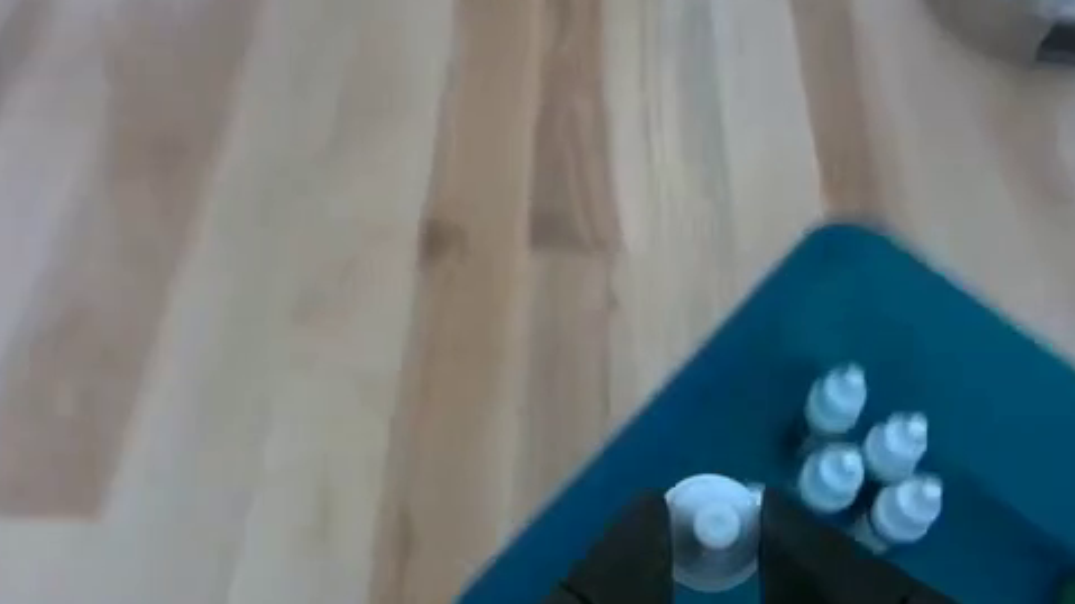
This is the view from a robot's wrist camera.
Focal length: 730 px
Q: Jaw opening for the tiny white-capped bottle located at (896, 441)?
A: Around 0.8 inches.
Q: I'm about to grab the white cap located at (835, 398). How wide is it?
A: Around 0.7 inches.
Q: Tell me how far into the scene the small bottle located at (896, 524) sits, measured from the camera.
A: Around 8.9 inches.
